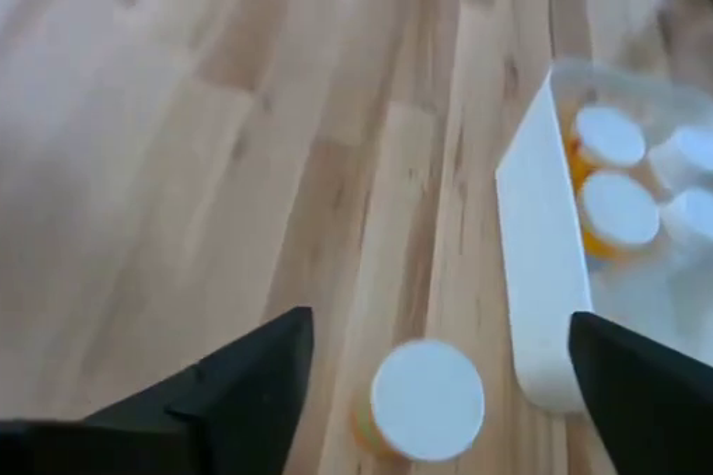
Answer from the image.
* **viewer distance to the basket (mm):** 248
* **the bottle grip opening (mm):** 47
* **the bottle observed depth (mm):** 180
